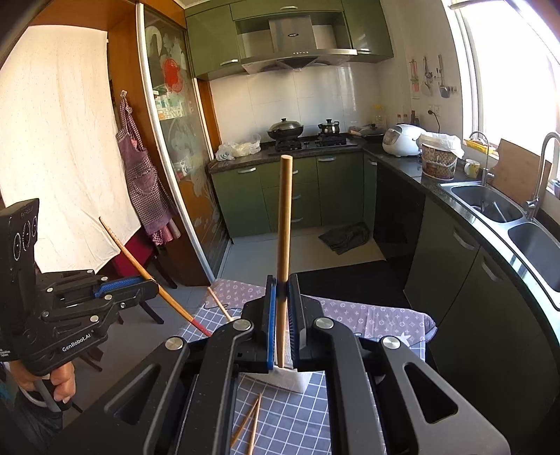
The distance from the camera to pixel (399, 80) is 53in.
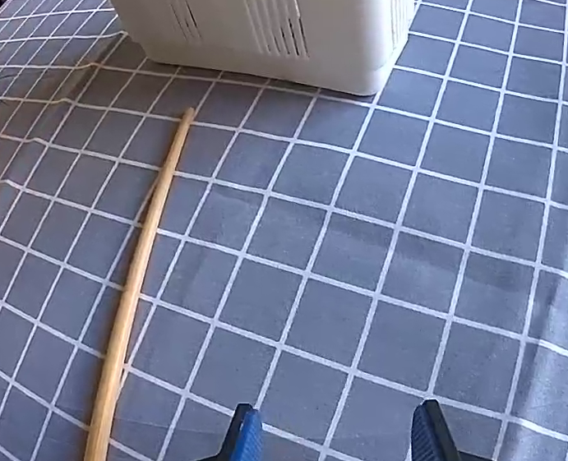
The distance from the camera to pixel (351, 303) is 7in.
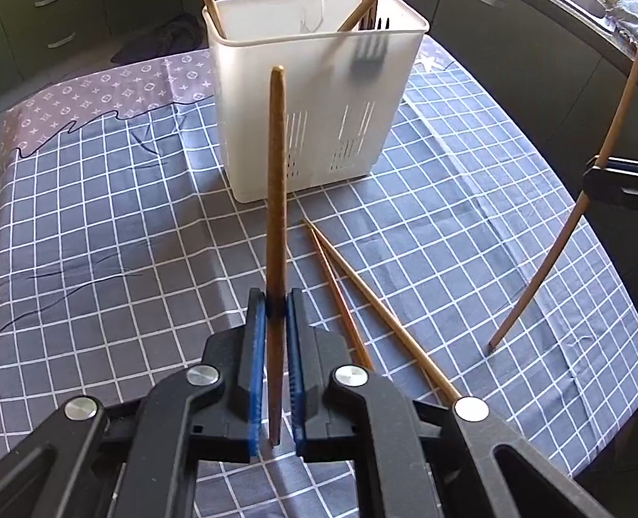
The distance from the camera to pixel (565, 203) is 15in.
